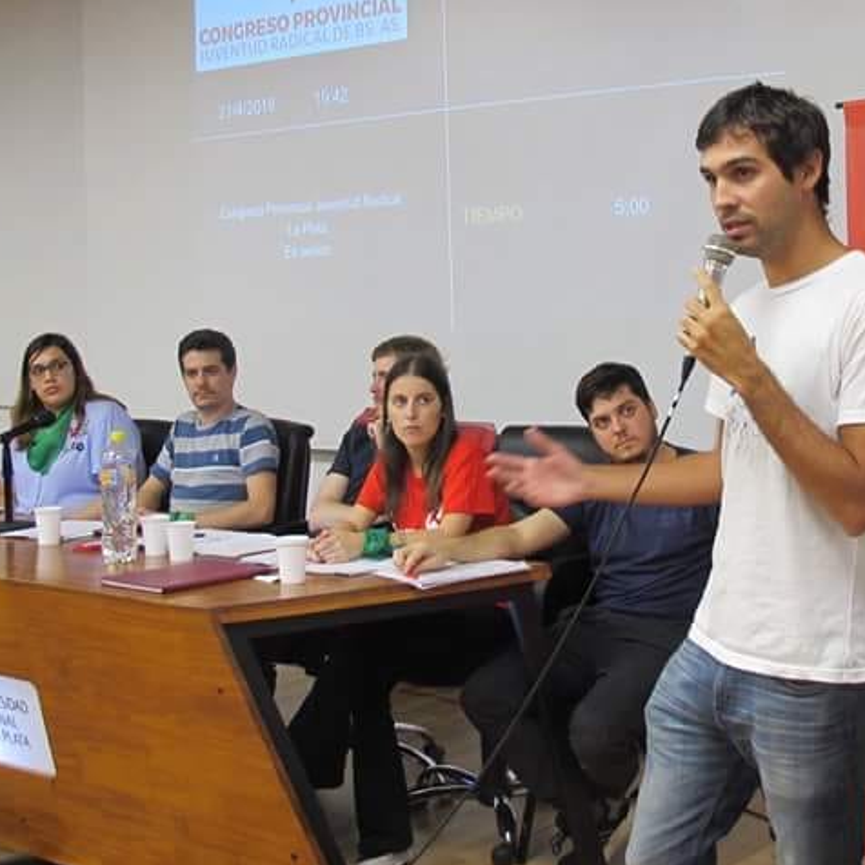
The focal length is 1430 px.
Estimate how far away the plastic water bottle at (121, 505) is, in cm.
294.9
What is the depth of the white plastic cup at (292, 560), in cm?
265.8
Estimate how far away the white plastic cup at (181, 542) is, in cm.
293.4
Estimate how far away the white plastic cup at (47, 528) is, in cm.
324.0
